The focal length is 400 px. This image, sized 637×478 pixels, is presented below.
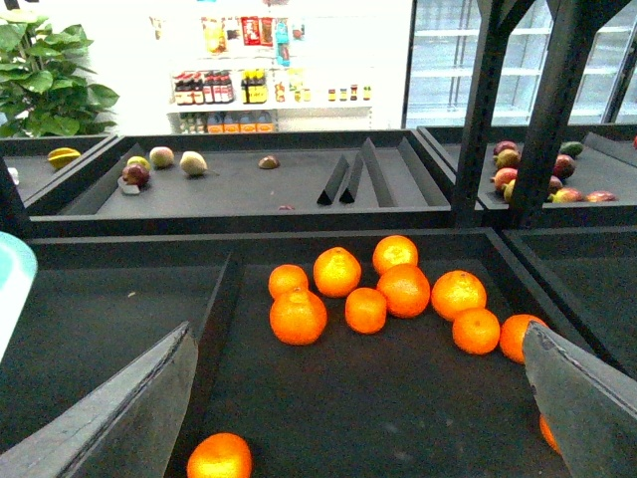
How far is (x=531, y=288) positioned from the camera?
704mm

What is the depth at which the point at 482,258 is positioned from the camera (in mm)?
874

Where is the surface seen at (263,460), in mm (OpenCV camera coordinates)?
(-73, 283, 513)

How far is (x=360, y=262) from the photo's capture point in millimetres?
896

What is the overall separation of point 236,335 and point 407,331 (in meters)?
0.307

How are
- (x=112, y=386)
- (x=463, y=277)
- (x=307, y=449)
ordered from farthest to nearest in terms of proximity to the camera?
(x=463, y=277), (x=307, y=449), (x=112, y=386)

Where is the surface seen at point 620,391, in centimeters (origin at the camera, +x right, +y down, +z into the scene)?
(5.5, 2.7, 7.2)

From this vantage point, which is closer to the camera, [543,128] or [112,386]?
[112,386]

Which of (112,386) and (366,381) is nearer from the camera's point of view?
(112,386)

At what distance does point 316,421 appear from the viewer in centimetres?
56.0

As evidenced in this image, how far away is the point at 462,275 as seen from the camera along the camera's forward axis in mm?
711

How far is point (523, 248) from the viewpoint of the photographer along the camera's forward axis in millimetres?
814

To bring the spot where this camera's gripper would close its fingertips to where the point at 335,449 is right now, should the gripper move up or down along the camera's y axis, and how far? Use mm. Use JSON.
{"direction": "down", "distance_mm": 251}

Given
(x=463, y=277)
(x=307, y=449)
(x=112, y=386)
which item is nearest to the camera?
(x=112, y=386)

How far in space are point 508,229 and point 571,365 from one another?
900 millimetres

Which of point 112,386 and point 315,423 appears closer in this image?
point 112,386

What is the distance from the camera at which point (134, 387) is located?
0.245 feet

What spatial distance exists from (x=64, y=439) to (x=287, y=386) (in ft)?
1.905

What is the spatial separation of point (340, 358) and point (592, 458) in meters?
0.597

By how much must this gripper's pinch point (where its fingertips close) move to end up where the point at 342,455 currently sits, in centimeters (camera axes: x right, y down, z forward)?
(2.4, 25.6, 41.7)

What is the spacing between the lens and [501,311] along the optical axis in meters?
0.740

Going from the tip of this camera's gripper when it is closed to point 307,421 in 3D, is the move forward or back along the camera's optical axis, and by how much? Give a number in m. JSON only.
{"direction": "forward", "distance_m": 0.460}

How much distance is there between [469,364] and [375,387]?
16.2 cm

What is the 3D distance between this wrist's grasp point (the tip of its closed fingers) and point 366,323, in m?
0.592

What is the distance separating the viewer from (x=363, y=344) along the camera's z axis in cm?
68.1

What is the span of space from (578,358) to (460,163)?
0.866m

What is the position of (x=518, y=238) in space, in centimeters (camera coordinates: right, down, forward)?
(42.6, -1.2, 84.4)
